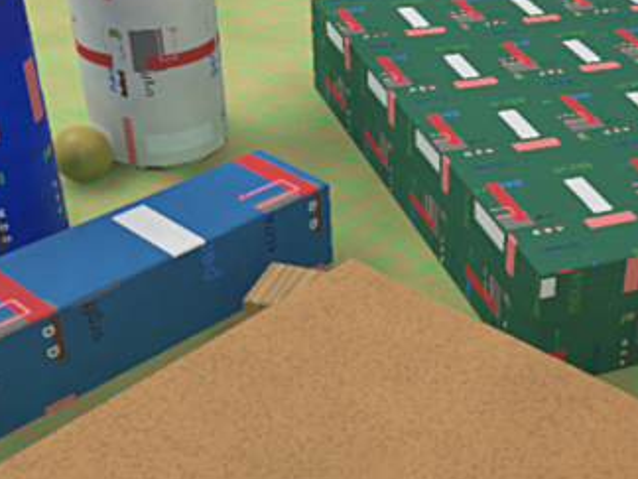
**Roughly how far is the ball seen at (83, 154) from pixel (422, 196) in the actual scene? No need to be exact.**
17cm

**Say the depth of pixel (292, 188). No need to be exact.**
49cm

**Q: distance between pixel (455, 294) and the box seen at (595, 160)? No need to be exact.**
8cm

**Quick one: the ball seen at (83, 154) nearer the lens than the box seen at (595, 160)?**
nope

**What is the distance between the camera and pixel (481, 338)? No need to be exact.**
37cm

